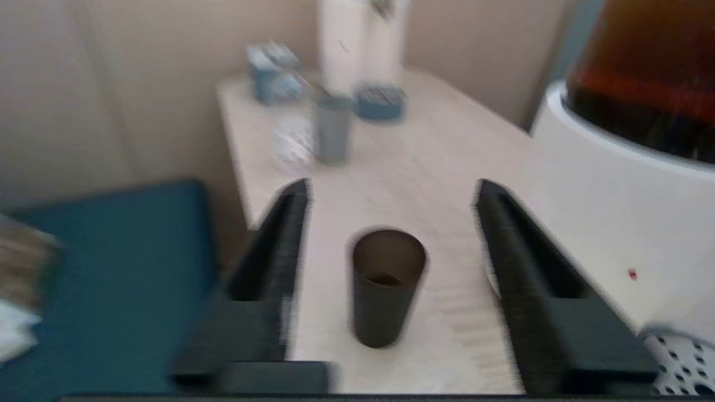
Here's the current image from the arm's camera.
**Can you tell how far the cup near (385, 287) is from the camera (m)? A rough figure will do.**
0.32 m.

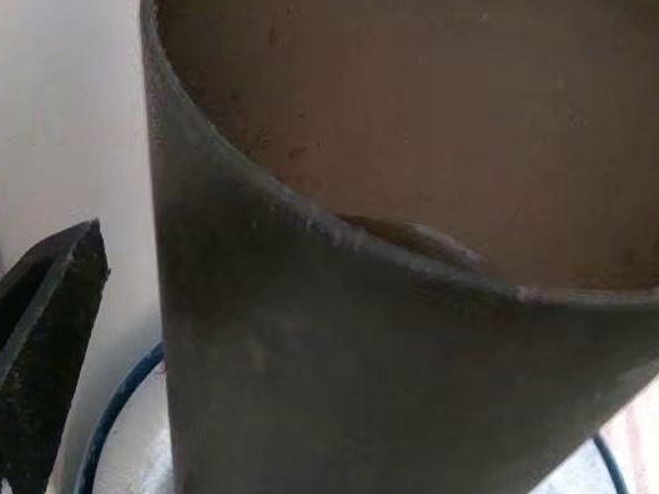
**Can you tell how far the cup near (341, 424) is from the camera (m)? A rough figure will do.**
0.09 m.

